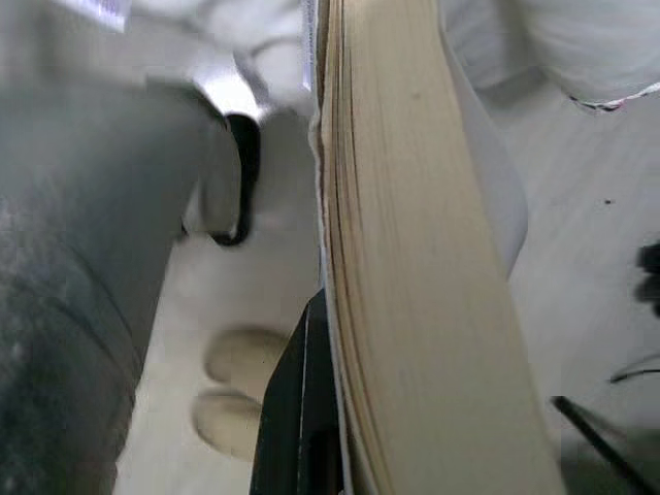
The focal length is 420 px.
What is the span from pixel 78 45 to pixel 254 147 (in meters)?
0.255

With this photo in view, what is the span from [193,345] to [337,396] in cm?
62.9

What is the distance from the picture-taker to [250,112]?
56.3 centimetres

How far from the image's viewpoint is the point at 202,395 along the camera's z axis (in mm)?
657

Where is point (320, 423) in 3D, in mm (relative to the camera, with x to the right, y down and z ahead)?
(-1, 29, 66)

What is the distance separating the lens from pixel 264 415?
0.244 ft

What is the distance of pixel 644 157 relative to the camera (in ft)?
2.040

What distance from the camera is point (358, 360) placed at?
0.062m

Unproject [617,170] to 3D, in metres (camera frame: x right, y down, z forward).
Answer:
(0.442, -0.109, 0.626)

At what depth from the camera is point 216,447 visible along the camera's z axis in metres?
0.656

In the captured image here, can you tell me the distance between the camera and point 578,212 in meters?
0.644

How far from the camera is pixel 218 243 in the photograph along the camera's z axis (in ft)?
1.999

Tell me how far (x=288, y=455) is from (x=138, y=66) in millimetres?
592

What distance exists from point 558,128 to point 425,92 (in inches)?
25.07

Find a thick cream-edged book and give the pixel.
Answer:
(413, 269)

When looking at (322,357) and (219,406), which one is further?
(219,406)
